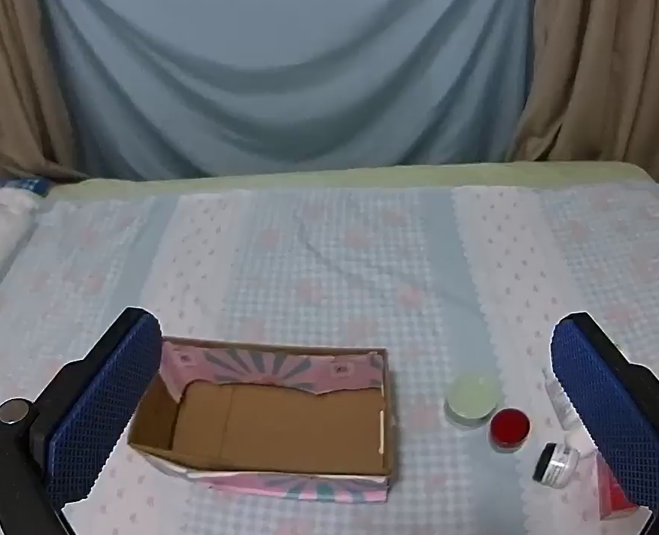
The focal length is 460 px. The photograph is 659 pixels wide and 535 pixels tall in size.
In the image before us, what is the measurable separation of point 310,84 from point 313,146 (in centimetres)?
16.4

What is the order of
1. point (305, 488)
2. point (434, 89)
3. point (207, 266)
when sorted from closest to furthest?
1. point (305, 488)
2. point (207, 266)
3. point (434, 89)

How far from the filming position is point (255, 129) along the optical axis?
1.101 m

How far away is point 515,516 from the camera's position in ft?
1.564

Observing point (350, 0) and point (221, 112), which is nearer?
point (350, 0)

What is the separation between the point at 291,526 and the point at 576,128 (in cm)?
91.9

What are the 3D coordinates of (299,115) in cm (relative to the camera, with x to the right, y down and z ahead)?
(-7.6, -36.4, 107.3)

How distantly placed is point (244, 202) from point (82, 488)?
0.959 m

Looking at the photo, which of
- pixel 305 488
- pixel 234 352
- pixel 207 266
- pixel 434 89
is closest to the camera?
pixel 305 488

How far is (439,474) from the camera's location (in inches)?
21.09

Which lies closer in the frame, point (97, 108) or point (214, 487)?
point (214, 487)

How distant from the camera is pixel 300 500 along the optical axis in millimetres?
519

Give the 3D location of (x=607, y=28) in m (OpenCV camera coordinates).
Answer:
(0.545, -0.452, 0.697)

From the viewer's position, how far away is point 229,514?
511 millimetres

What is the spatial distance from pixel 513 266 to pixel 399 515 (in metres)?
0.490

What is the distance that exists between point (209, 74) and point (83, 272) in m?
0.540

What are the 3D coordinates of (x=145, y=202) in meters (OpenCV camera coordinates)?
(-0.434, -0.141, 1.024)

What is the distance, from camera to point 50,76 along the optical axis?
100.7 cm

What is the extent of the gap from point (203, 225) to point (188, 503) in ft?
1.922

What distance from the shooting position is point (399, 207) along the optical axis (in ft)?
3.130

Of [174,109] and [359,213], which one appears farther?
[174,109]

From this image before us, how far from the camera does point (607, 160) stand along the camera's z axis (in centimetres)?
94.0

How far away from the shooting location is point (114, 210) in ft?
3.299
